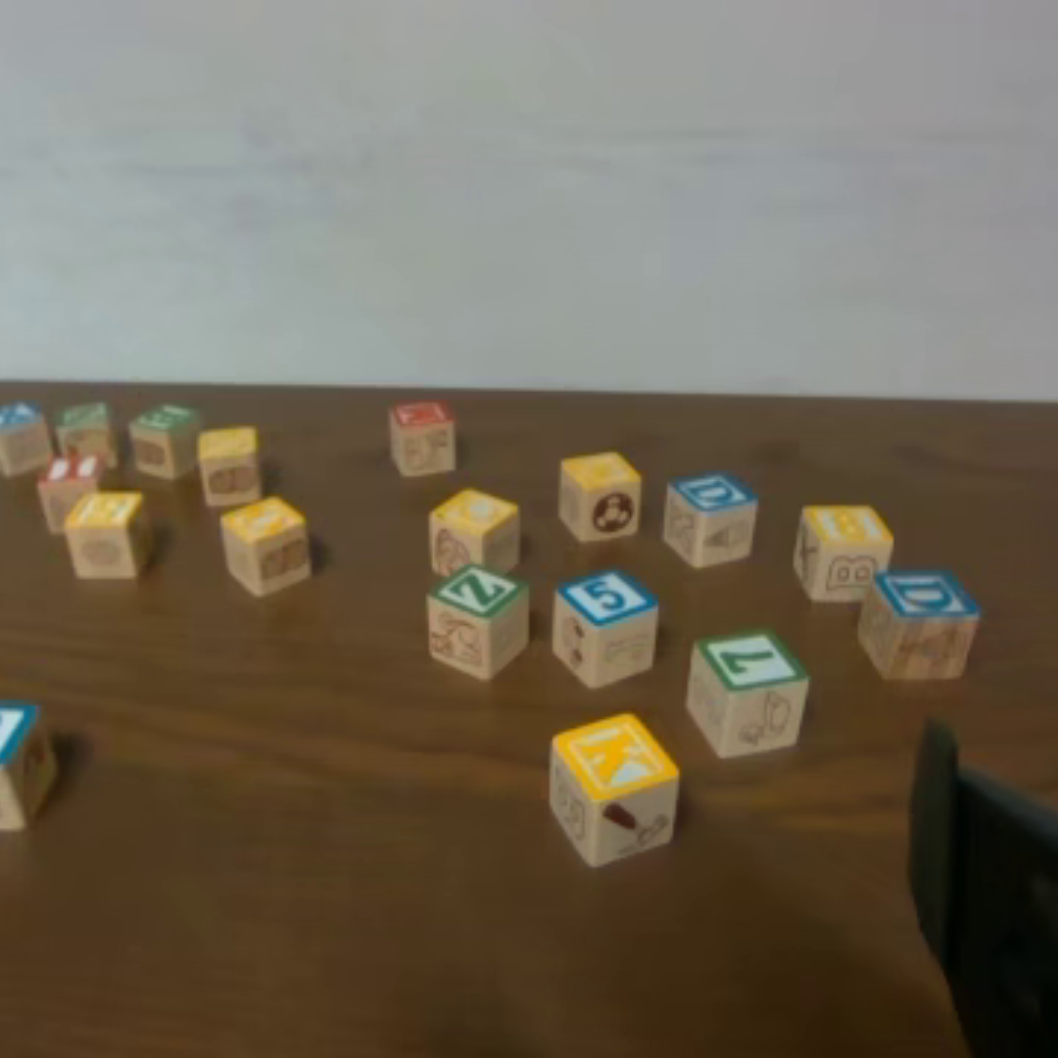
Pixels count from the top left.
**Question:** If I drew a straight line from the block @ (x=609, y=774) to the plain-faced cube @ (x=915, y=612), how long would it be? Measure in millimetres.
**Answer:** Looks like 147 millimetres.

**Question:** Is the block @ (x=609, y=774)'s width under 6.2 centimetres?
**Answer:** yes

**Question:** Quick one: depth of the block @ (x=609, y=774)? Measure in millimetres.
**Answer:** The camera is 293 millimetres from the block @ (x=609, y=774).

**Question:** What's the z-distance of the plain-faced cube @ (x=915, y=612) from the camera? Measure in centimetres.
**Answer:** 35.3 centimetres, roughly.

